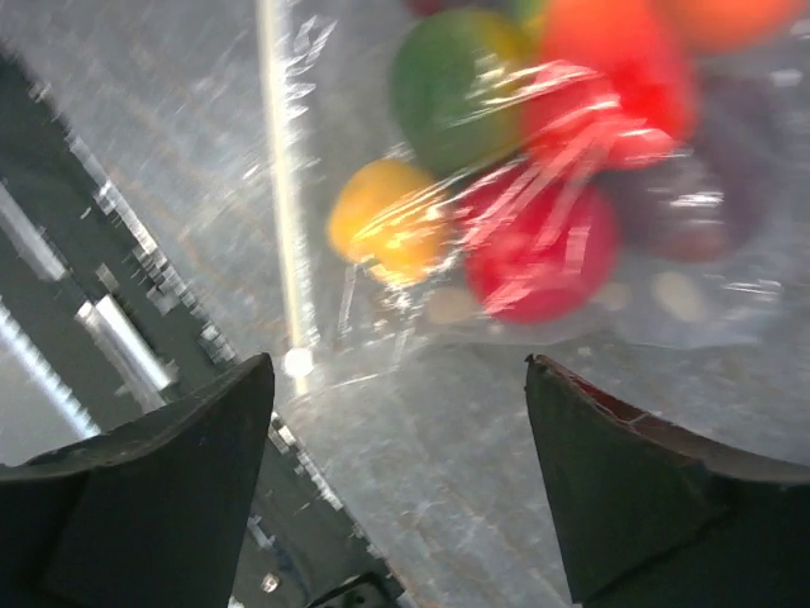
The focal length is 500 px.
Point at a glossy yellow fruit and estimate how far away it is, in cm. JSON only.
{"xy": [389, 222], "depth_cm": 24.0}
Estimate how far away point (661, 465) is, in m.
0.071
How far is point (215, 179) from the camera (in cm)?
29.6
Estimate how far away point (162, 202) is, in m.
0.302
